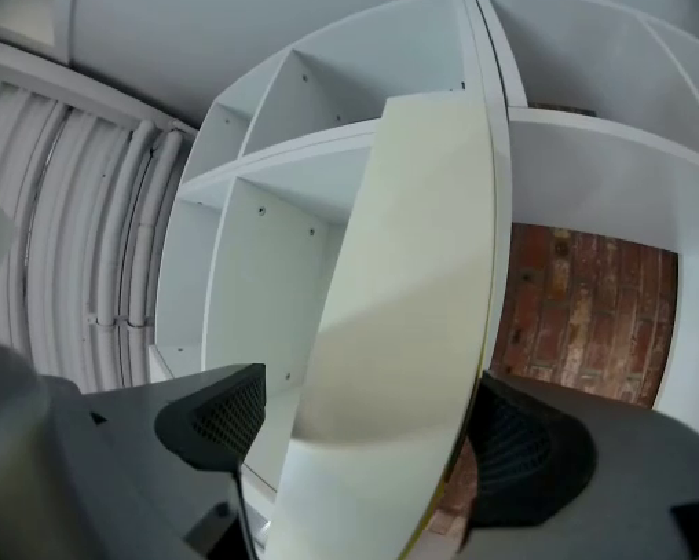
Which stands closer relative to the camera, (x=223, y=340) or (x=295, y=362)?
(x=223, y=340)

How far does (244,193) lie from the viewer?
0.940ft

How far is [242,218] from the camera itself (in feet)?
0.96

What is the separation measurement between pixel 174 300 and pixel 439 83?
2.598 feet

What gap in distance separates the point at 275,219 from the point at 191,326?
16.69 inches

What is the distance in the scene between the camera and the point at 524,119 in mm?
99

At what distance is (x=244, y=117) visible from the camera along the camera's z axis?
48.4 cm

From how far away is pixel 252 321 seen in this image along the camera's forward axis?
0.34m

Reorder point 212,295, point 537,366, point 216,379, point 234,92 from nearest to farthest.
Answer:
1. point 216,379
2. point 212,295
3. point 537,366
4. point 234,92

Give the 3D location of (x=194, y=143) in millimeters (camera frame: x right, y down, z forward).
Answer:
(-420, -359, 422)

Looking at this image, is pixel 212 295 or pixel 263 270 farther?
pixel 263 270

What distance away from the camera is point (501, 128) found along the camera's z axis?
107 millimetres

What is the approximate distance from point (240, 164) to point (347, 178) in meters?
0.17

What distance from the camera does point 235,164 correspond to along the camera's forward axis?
0.895 feet

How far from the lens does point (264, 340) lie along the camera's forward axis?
0.37 m

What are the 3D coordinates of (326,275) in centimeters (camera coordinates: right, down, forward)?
(-5.1, -0.9, 46.8)

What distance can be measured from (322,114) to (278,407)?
2.000 ft
